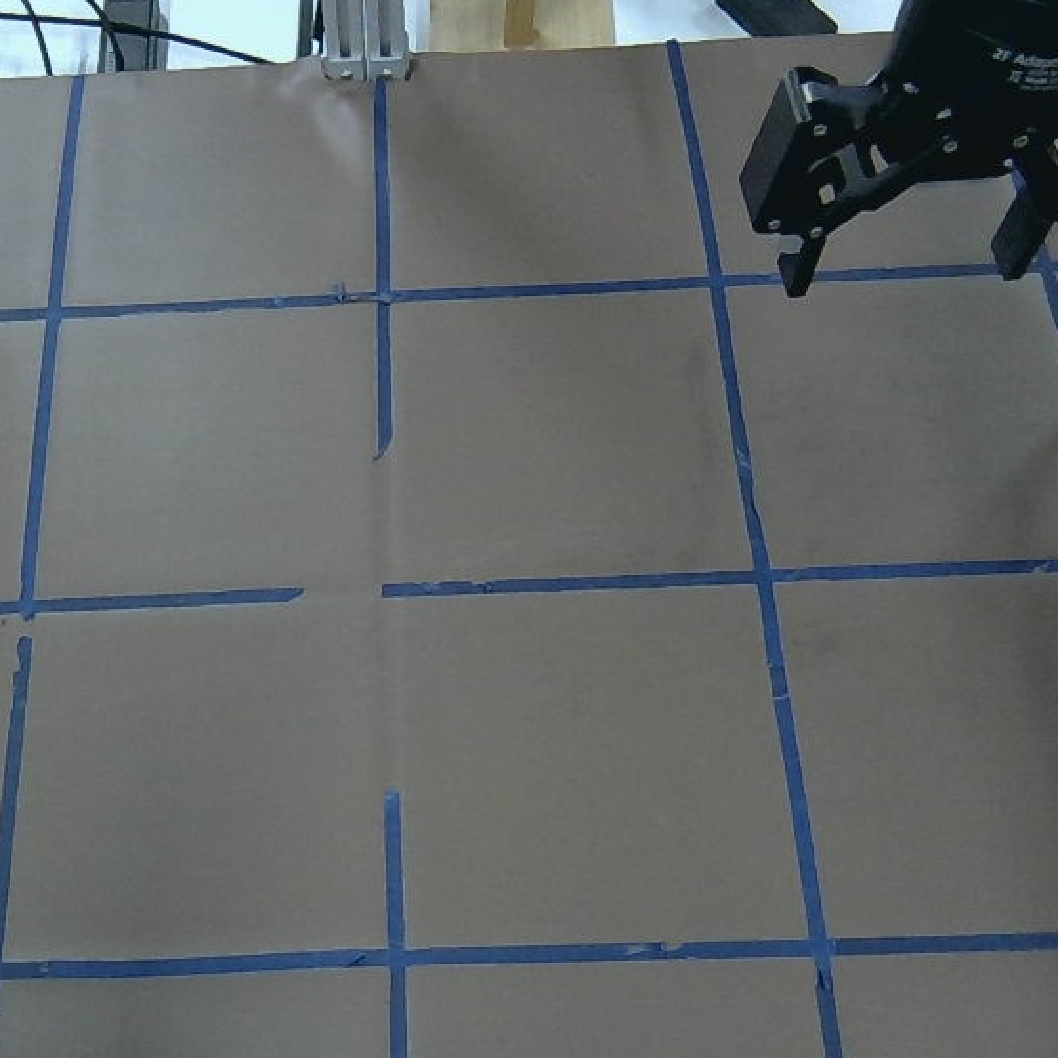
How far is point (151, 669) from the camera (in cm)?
87.1
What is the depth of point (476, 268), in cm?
98.7
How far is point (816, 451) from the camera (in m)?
0.910
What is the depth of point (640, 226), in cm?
99.4
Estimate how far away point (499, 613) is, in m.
0.871
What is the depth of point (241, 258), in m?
1.000
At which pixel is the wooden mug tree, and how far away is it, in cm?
(520, 4), 114.4 cm
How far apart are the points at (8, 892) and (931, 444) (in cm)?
67.2
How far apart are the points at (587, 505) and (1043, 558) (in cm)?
29.5
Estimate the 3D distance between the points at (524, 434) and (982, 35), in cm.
51.5
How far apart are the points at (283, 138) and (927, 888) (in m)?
0.716
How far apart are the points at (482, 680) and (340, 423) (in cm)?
21.7
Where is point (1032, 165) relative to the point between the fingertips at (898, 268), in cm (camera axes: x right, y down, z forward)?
1.9, -1.9, -7.6
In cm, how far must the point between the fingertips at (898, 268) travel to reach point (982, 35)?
15.2
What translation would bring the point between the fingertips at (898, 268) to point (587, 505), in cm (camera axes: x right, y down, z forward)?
-7.6, 7.5, 33.3
